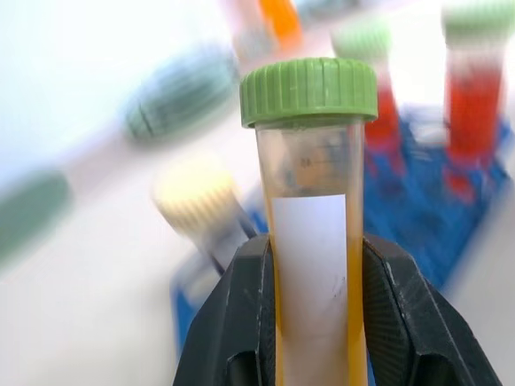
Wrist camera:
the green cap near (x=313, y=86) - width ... 11 mm
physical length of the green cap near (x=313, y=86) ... 31 mm
